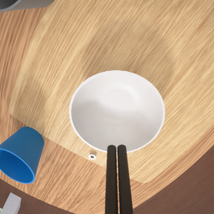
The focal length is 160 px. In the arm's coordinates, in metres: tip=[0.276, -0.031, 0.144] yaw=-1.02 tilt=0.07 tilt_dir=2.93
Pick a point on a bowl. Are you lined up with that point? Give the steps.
Bowl: pixel (116, 111)
Going straight down, the gripper lands at: (118, 100)
Offset right in the image ≈ -0.003 m
Offset up in the image ≈ -0.019 m
Image right, in the arm's axes = (cos(yaw), sin(yaw)) = (cos(-1.02), sin(-1.02)) = (0.523, -0.852)
Image up, in the arm's axes = (-sin(yaw), cos(yaw)) = (0.852, 0.523)
Move = offset right × image right + offset up × image up = -0.003 × (0.523, -0.852) + (-0.019) × (0.852, 0.523) = (-0.018, -0.007) m
New position = tip + move = (0.276, -0.031) + (-0.018, -0.007) = (0.258, -0.038) m
Length of the move = √((-0.018)² + (-0.007)²) = 0.019 m
Lined up (within 0.02 m)? 0.019 < 0.02, so yes
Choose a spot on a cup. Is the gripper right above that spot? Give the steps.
Cup: pixel (24, 149)
Going straight down, the gripper lands at: (118, 100)
Offset right in the image ≈ -0.153 m
Offset up in the image ≈ -0.058 m
Image right, in the arm's axes = (cos(yaw), sin(yaw)) = (cos(-1.02), sin(-1.02)) = (0.523, -0.852)
Image up, in the arm's axes = (-sin(yaw), cos(yaw)) = (0.852, 0.523)
Move = offset right × image right + offset up × image up = -0.153 × (0.523, -0.852) + (-0.058) × (0.852, 0.523) = (-0.129, 0.100) m
New position = tip + move = (0.276, -0.031) + (-0.129, 0.100) = (0.147, 0.069) m
Length of the move = √((-0.129)² + 0.100²) = 0.163 m
Lined up (within 0.02 m)? 0.163 ≥ 0.02, so no
